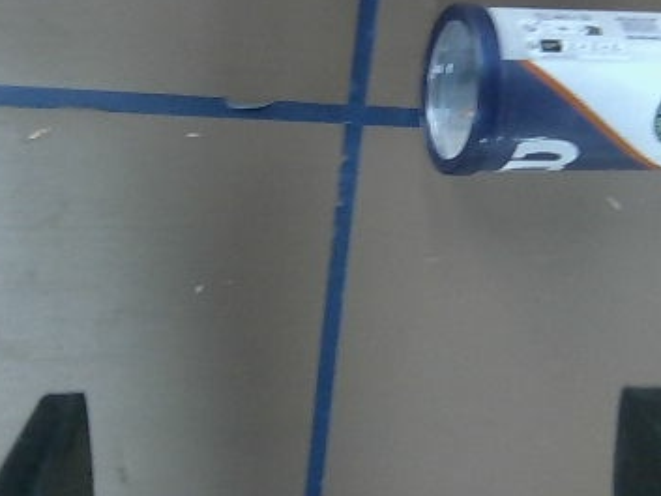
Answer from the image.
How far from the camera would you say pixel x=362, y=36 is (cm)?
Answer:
42
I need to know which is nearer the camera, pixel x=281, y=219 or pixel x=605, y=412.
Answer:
pixel x=281, y=219
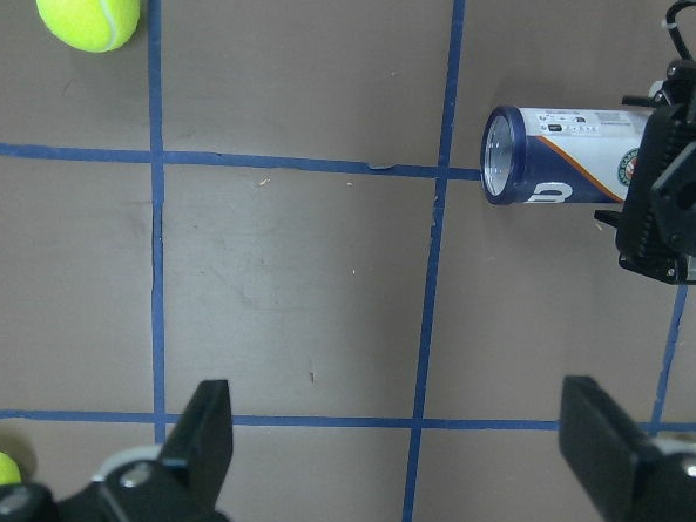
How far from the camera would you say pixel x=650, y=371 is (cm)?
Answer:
53
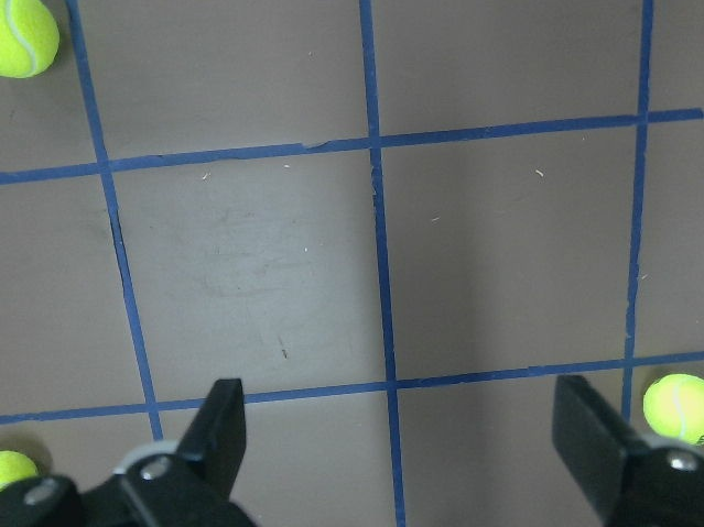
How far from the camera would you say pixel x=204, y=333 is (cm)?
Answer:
50
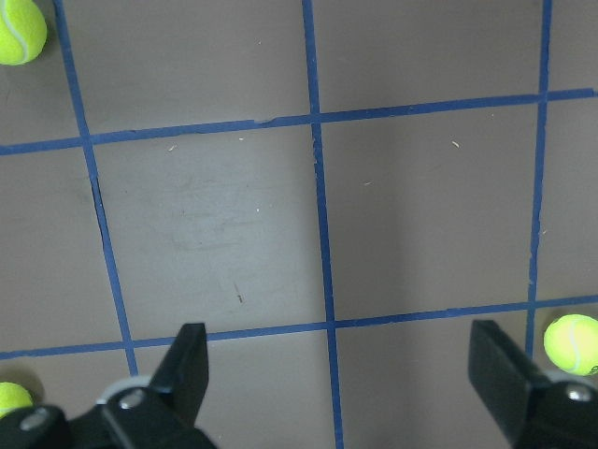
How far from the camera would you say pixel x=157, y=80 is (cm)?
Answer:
44
